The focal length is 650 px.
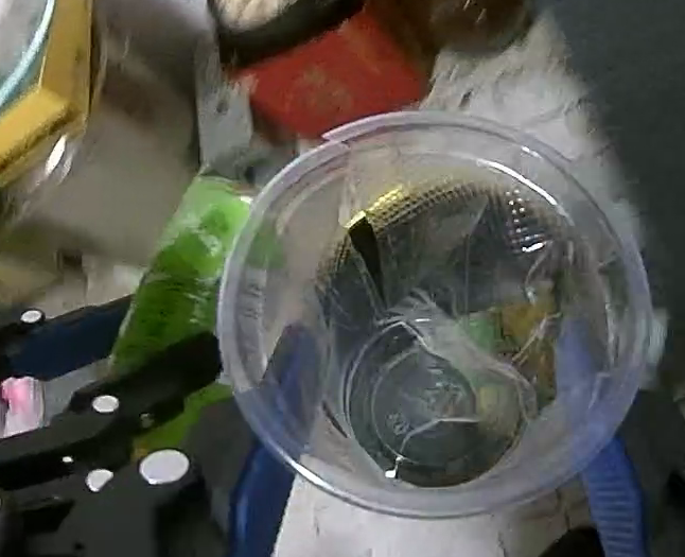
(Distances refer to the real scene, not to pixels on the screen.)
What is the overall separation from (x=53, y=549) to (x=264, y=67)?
3.082 feet

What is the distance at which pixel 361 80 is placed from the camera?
1005mm

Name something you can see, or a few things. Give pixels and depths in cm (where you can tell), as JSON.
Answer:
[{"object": "carton", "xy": [192, 261], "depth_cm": 18.5}, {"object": "cracked clear plastic cup", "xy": [426, 420]}]

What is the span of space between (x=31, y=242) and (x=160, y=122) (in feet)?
1.067

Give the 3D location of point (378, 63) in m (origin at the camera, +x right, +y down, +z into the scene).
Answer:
(0.051, -0.331, 0.967)

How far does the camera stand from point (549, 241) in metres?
0.100

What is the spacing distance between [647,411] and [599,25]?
0.473 feet

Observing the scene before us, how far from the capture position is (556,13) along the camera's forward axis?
194mm

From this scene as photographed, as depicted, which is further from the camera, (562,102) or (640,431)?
(562,102)

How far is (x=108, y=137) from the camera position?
0.965 m

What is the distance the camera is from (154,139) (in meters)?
1.055

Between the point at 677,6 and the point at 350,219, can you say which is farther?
the point at 677,6

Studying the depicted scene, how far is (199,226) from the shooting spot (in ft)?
0.595

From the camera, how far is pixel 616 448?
0.085m

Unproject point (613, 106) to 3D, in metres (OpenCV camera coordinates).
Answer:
(0.081, -0.051, 0.179)

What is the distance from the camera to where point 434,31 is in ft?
3.247

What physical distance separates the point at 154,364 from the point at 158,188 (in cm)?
95.9

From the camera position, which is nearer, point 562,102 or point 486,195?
point 486,195
